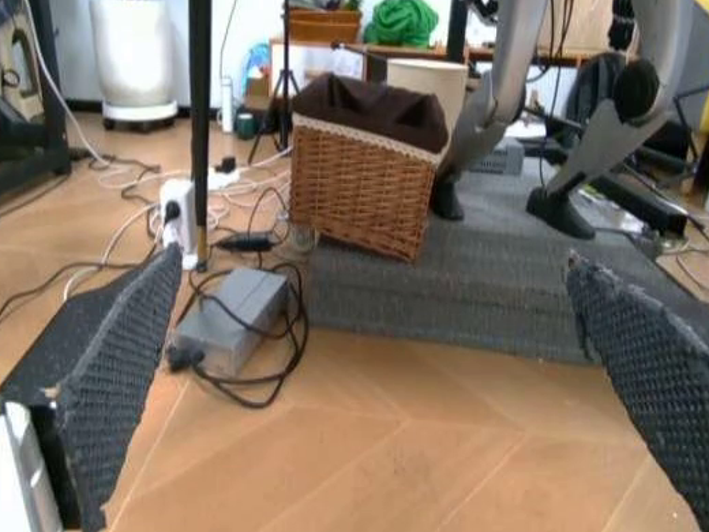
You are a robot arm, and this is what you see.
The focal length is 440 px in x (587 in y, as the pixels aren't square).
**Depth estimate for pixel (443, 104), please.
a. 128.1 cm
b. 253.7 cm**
a

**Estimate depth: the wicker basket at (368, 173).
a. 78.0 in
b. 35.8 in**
b

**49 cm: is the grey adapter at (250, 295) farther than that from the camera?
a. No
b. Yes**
b

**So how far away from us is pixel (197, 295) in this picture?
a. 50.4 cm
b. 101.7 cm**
b

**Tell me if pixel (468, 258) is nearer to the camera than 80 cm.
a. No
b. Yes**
a

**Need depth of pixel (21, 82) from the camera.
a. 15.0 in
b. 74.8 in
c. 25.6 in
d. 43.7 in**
b

